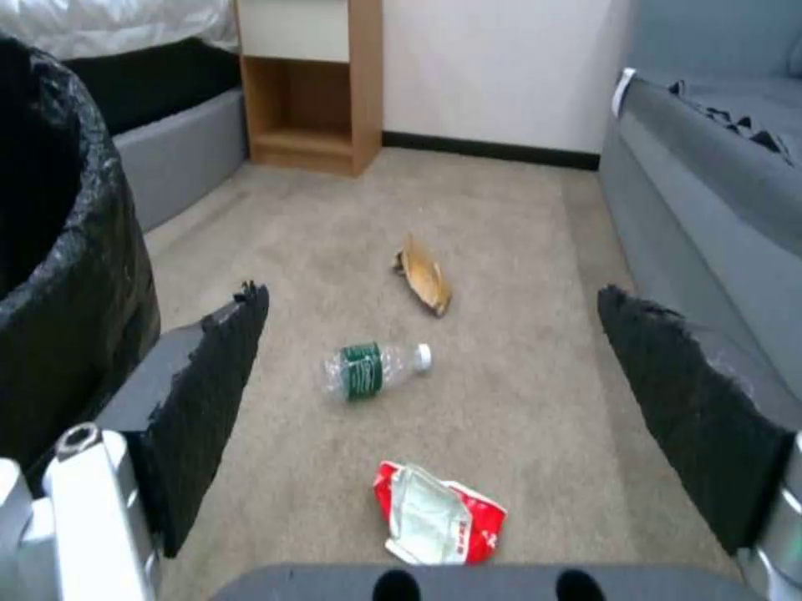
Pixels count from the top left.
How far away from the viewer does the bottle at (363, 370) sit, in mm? 623 millimetres
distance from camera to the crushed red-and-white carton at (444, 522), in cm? 46 centimetres
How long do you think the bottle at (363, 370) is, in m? 0.18 metres
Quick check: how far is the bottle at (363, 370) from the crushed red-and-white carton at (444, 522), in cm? 22 centimetres
